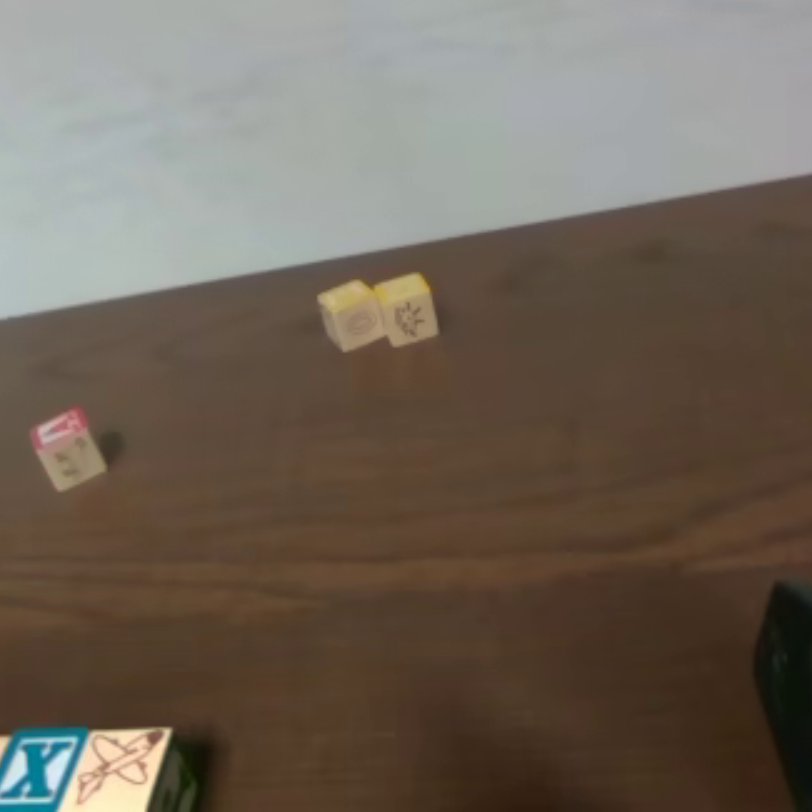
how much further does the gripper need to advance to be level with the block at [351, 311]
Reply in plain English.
The block at [351, 311] lies ahead of the gripper tips, along the gripper axis, by 382 mm.
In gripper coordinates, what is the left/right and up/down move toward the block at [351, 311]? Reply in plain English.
To center the block at [351, 311] on the tool axis, the gripper moves 4 mm to the right and 104 mm down.
